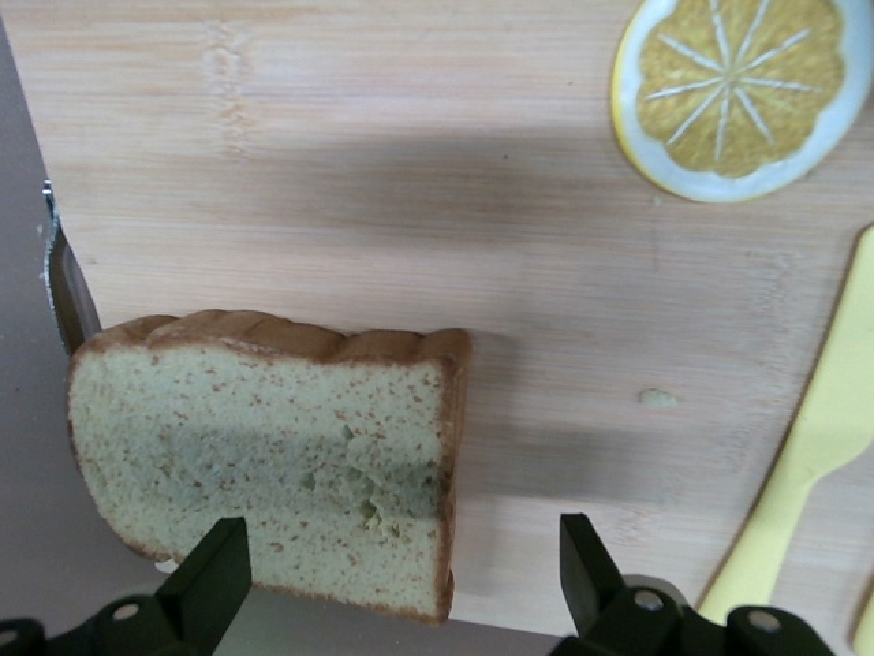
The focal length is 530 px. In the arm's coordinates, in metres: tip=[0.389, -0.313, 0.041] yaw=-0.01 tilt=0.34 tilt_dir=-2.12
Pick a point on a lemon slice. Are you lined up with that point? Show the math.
Lemon slice: pixel (739, 92)
Spot straight below the gripper: (415, 490)
Offset right in the image ≈ 0.082 m
Offset up in the image ≈ 0.122 m
Image right, in the arm's axes = (cos(yaw), sin(yaw)) = (cos(-0.01), sin(-0.01)) = (1.000, -0.010)
Image up, in the arm's axes = (-sin(yaw), cos(yaw)) = (0.010, 1.000)
Move = offset right * image right + offset up * image up = 0.082 * (1.000, -0.010) + 0.122 * (0.010, 1.000) = (0.083, 0.121) m
Target = tip + move = (0.389, -0.313) + (0.083, 0.121) = (0.472, -0.192) m
Length of the move = sqrt(0.083^2 + 0.121^2) = 0.147 m
Lined up (within 0.02 m)? 0.147 >= 0.02, so no
